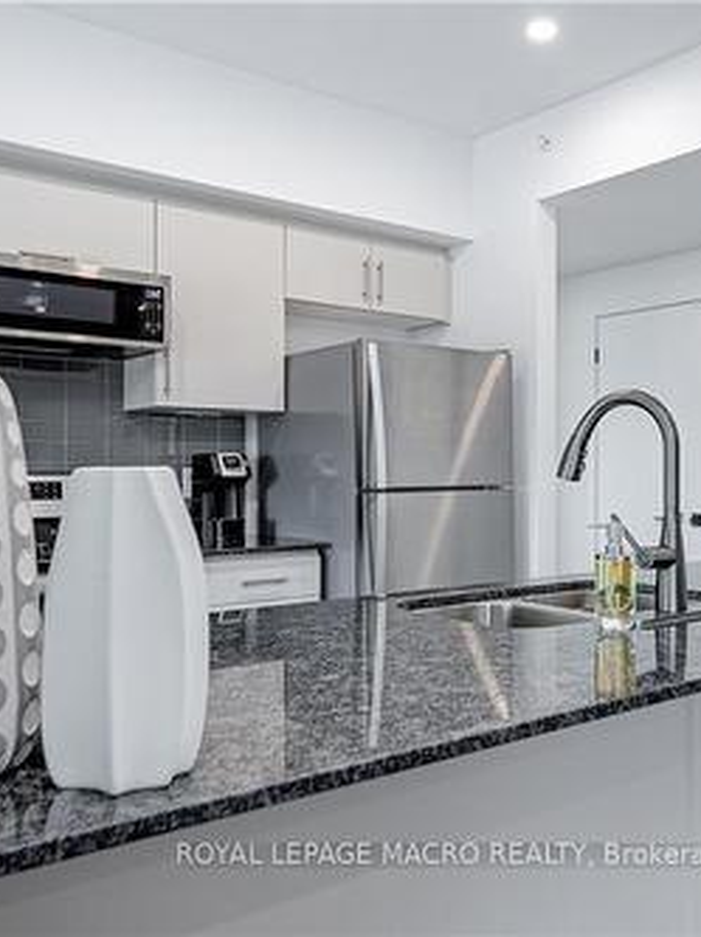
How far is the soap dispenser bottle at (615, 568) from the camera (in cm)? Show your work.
Endpoints: (615, 516), (615, 621)
Real size ≈ 16.9 cm
Apparent size = 621 − 516 = 105 px
Focal length ≈ 920 px
Distance from the camera = focal length × real size ÷ apparent size = 920 × 16.9 ÷ 105 = 148.1 cm
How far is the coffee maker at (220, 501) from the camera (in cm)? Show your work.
Endpoints: (220, 451), (220, 550)
Real size ≈ 38.2 cm
Apparent size = 550 − 451 = 99 px
Distance from the camera = focal length × real size ÷ apparent size = 920 × 38.2 ÷ 99 = 355.0 cm
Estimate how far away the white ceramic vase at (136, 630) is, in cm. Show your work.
Endpoints: (132, 466), (122, 795)
Real size ≈ 25.6 cm
Apparent size = √((132 − 122)² + (795 − 466)²) = 329 px
Distance from the camera = focal length × real size ÷ apparent size = 920 × 25.6 ÷ 329 = 71.6 cm
